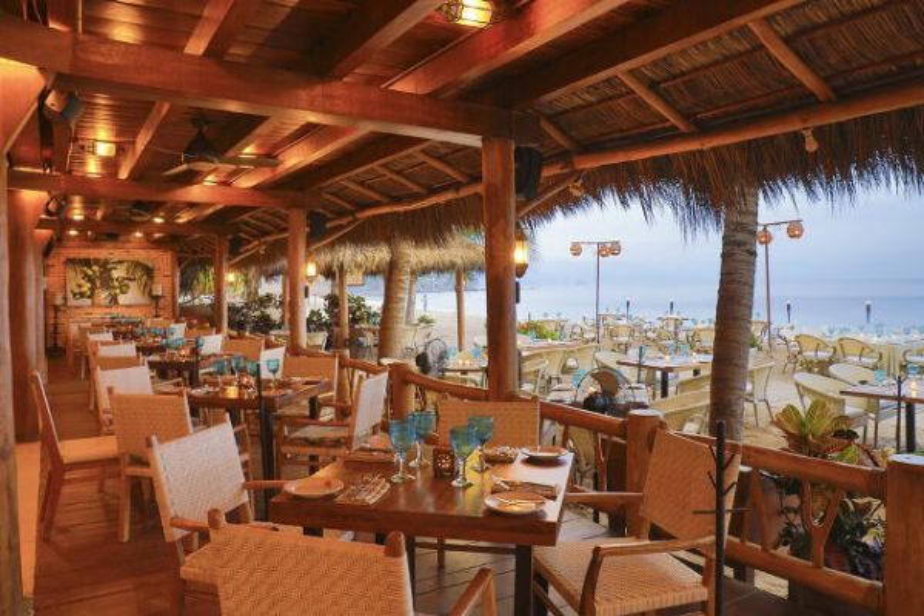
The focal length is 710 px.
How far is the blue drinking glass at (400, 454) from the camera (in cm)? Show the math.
Endpoints: (400, 418), (402, 483)
True size ≈ 23.1 cm
Size in pixels = √((402 − 400)² + (483 − 418)²) = 65 px
Depth = focal length × true size ÷ size in pixels = 710 × 23.1 ÷ 65 = 252.3 cm
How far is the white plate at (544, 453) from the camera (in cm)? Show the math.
Endpoints: (521, 451), (567, 453)
True size ≈ 18.7 cm
Size in pixels = √((567 − 521)² + (453 − 451)²) = 46 px
Depth = focal length × true size ÷ size in pixels = 710 × 18.7 ÷ 46 = 288.6 cm
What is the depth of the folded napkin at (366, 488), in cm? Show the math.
Endpoints: (339, 504), (386, 478)
True size ≈ 18.1 cm
Size in pixels = √((386 − 339)² + (504 − 478)²) = 54 px
Depth = focal length × true size ÷ size in pixels = 710 × 18.1 ÷ 54 = 238.0 cm
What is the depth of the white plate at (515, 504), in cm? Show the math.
Endpoints: (484, 501), (546, 502)
True size ≈ 19.7 cm
Size in pixels = √((546 − 484)² + (502 − 501)²) = 62 px
Depth = focal length × true size ÷ size in pixels = 710 × 19.7 ÷ 62 = 225.6 cm
